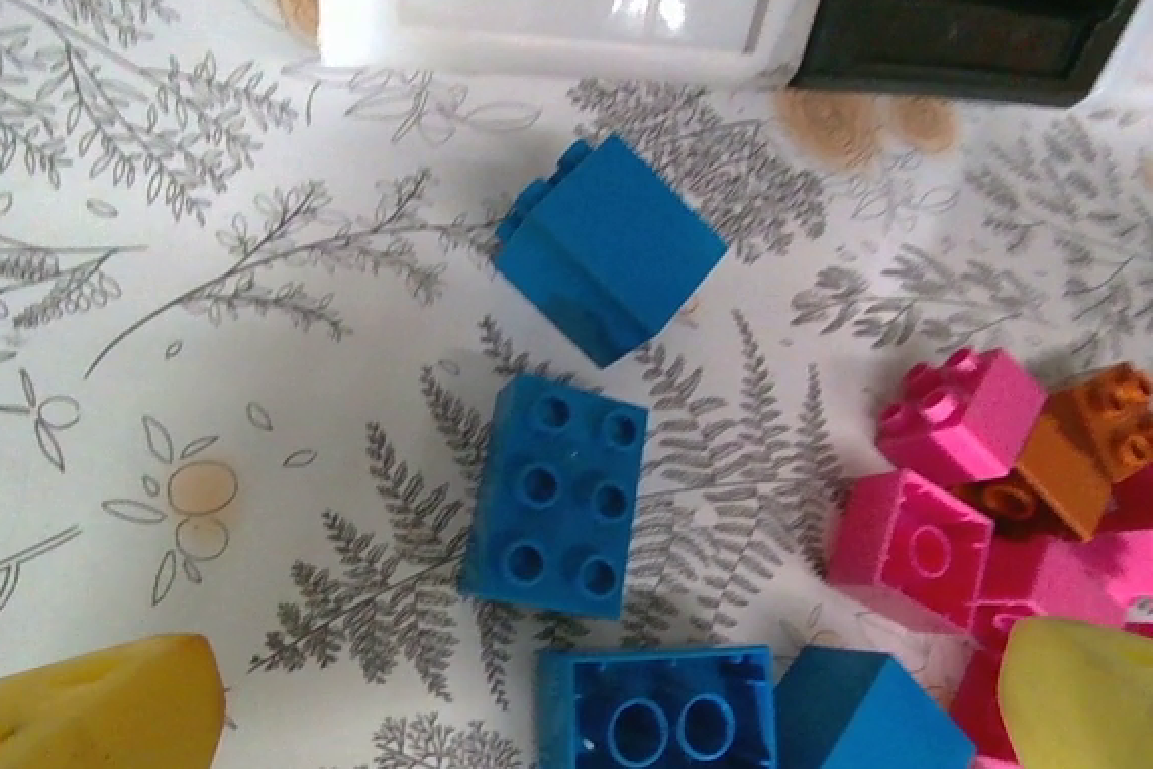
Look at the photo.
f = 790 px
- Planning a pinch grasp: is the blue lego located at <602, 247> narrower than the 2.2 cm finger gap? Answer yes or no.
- No.
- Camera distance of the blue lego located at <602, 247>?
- 17 cm.
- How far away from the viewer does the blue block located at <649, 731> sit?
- 16 cm.
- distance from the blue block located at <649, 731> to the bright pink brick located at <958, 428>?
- 11 cm.
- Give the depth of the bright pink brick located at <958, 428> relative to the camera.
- 20 cm.
